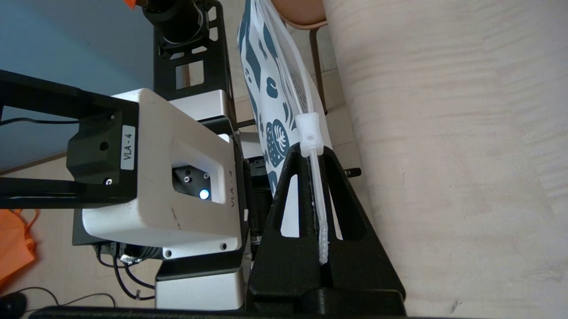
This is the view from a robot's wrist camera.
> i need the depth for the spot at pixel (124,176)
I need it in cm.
Relative to the camera, the spot at pixel (124,176) sits at a depth of 24.2cm.
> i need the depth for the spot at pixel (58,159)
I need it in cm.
Relative to the camera, the spot at pixel (58,159) sits at a depth of 153.8cm.
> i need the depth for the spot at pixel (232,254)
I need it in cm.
Relative to the camera, the spot at pixel (232,254) sits at a depth of 46.3cm.
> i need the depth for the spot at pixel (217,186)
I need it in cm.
Relative to the camera, the spot at pixel (217,186) sits at a depth of 45.7cm.
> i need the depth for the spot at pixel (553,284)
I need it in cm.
Relative to the camera, the spot at pixel (553,284) sits at a depth of 20.2cm.
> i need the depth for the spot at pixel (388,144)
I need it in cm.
Relative to the camera, the spot at pixel (388,144) sits at a depth of 27.1cm.
